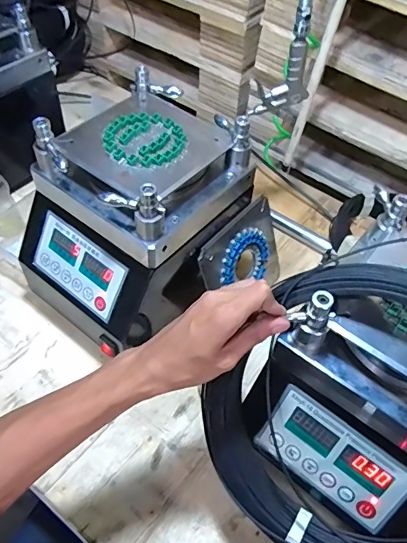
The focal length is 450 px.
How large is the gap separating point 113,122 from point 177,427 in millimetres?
422

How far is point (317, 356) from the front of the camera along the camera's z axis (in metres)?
0.442

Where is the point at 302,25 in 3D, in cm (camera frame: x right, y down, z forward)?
(13.9, -34.1, 63.6)

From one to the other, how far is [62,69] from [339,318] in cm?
99.6

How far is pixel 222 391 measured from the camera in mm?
473

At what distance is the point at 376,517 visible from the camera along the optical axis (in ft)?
1.460

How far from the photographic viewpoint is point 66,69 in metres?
1.122

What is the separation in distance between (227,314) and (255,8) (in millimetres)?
816

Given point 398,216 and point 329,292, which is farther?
point 398,216

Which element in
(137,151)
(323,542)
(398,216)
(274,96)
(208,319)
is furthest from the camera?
(274,96)

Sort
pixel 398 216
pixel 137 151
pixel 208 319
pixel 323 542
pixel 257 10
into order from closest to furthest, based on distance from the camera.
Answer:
1. pixel 208 319
2. pixel 323 542
3. pixel 398 216
4. pixel 137 151
5. pixel 257 10

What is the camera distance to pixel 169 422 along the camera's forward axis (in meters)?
0.626

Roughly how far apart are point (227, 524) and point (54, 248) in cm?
42.9

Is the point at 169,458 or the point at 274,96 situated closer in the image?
the point at 169,458

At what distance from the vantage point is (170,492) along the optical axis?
0.569m

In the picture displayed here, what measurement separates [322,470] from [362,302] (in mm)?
188

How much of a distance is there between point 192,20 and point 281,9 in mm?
312

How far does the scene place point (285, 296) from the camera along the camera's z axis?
422 millimetres

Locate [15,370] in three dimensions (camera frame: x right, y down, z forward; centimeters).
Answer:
(-28.2, 15.0, 66.6)

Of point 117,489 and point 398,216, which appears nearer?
point 398,216

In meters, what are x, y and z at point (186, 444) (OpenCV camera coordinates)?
(-0.024, 0.242, 0.611)

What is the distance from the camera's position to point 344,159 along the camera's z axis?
106.9cm

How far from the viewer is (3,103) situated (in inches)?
30.94
